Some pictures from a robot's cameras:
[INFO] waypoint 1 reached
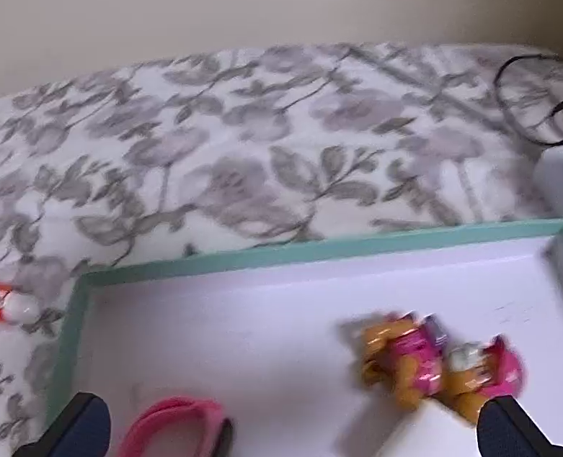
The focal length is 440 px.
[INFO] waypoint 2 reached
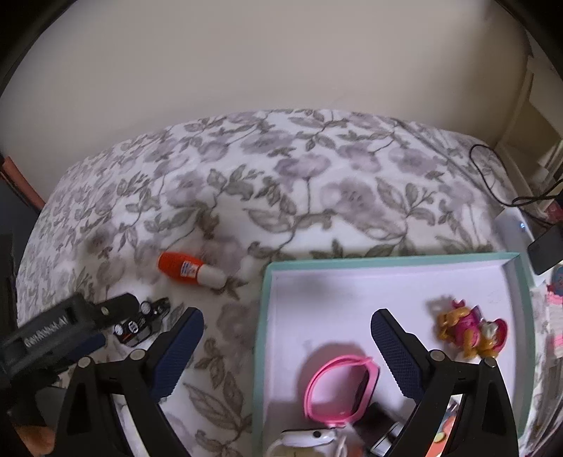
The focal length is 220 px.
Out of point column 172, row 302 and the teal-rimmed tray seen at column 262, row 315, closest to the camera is the teal-rimmed tray seen at column 262, row 315.
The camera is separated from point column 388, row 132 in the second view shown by 28 centimeters.
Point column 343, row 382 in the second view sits 14 centimeters from the camera.
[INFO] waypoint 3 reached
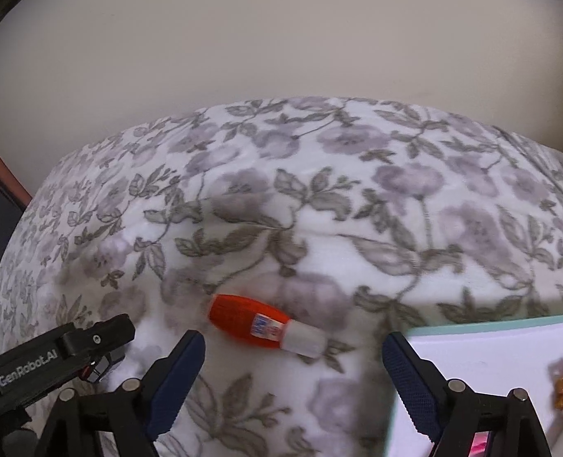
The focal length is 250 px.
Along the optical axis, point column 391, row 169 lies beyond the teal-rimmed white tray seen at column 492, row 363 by 11 centimeters.
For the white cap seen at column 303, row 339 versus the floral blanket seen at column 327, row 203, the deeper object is the floral blanket.
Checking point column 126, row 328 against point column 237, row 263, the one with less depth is point column 126, row 328.
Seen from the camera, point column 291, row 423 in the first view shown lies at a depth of 20 centimeters.
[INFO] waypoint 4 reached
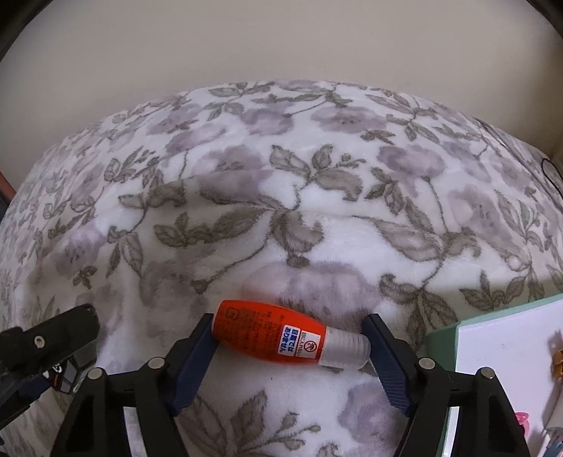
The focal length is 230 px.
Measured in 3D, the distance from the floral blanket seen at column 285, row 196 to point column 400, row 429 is 16 centimeters.
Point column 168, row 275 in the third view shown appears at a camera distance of 20 centimeters.
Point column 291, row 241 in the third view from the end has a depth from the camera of 21 centimeters.
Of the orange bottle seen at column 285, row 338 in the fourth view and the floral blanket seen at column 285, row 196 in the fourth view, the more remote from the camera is the floral blanket.
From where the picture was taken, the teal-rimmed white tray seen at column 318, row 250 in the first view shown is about 23 centimeters away.
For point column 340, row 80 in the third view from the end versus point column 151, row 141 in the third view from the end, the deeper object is point column 151, row 141 in the third view from the end.
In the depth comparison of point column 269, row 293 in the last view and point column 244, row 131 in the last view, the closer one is point column 269, row 293 in the last view.
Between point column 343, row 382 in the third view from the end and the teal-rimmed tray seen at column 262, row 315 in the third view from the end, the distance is 9 centimeters.
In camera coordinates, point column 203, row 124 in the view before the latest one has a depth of 33 centimeters.
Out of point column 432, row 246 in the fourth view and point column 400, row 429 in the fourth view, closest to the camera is point column 400, row 429 in the fourth view.
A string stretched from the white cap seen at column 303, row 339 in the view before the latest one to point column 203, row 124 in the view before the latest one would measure 32 centimeters.
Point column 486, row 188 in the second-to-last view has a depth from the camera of 19 centimeters.
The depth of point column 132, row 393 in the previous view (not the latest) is 6 centimeters.
